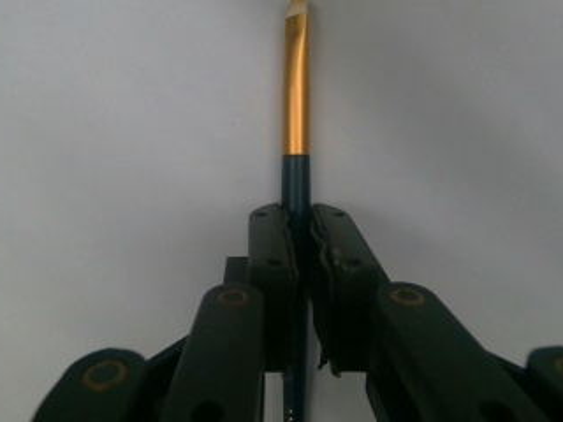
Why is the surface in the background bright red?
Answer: It isn't red; the surface is a plain pale grey.
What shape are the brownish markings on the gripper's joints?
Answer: They are round, like little rings.
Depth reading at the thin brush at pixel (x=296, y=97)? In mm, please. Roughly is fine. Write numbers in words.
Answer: One hundred five millimetres
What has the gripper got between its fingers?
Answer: It is holding a thin brush with a dark handle and a gold-coloured metal band.
